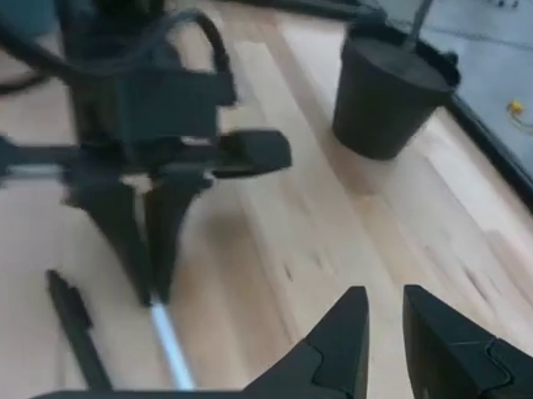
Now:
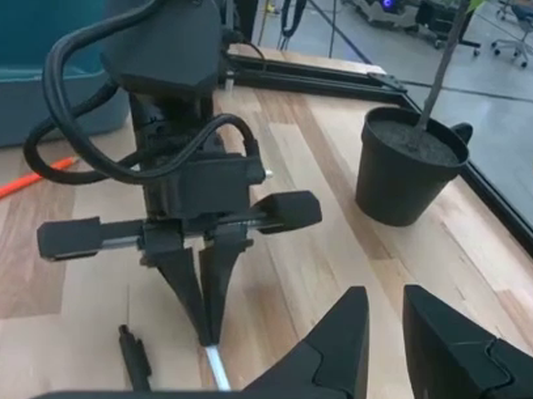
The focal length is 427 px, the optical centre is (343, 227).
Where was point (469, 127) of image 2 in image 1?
[455, 55]
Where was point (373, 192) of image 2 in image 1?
[353, 121]
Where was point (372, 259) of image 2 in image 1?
[351, 195]
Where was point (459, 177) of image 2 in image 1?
[443, 109]
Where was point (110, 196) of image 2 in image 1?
[36, 116]
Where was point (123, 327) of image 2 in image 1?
[52, 273]
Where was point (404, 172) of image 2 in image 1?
[389, 95]
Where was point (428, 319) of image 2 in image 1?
on the gripper
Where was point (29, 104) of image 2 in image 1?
out of view
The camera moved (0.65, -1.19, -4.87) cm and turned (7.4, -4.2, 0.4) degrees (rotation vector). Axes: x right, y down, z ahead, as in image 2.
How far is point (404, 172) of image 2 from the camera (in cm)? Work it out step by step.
Match in image 1: (389, 95)
Lens distortion: small
Without the rotation = (389, 95) rotated by (-7.4, 4.2, -0.4) degrees = (418, 152)
Shift in y = 152 - 172 = -20 px
Pixels from centre = 152 - 227 = -75 px
Depth = (focal length * move down - pixels from centre * move ahead) / shift = (427 * (-1.19) - (-75) * (-4.87)) / (-20) = (-508.13 - 365.25) / (-20) = -873.38 / (-20) = 43.7 cm
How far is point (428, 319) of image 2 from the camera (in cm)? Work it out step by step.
Match in image 1: it moves with the camera, so can't triangulate
Depth by eye ≈ 8.3 cm
